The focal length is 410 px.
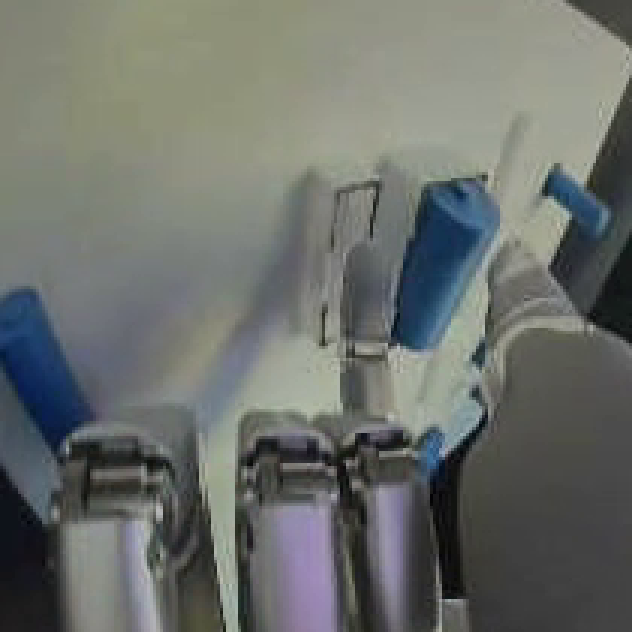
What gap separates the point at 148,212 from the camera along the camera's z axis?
3.96 inches

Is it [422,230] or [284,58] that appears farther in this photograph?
[422,230]

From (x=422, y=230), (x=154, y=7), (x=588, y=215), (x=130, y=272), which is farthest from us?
(x=588, y=215)

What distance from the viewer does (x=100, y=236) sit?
0.095 m

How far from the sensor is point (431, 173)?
6.19 inches

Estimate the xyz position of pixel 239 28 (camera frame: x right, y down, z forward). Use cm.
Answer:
(-2.1, -5.4, 9.0)

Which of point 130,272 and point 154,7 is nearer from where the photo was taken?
point 154,7

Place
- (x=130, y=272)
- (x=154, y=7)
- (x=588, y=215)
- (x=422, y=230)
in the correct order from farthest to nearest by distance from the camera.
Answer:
1. (x=588, y=215)
2. (x=422, y=230)
3. (x=130, y=272)
4. (x=154, y=7)

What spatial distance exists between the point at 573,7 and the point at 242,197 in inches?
6.75

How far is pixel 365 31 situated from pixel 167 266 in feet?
0.249

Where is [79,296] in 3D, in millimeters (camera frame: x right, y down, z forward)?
(-61, -5, 98)

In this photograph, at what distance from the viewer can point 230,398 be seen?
152 mm

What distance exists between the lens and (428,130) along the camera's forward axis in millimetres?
144

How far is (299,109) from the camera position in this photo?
11.1 cm

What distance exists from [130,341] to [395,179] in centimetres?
9.0

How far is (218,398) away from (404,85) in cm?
10.8

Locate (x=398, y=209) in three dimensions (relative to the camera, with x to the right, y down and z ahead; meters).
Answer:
(0.028, -0.030, 0.137)

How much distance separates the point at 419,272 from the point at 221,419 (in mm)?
88

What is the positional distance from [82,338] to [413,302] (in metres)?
0.115

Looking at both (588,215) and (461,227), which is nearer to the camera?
(461,227)

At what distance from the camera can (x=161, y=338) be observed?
12.1 centimetres

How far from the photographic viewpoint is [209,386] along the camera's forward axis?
14.2cm

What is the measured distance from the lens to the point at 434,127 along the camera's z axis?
14.5 centimetres
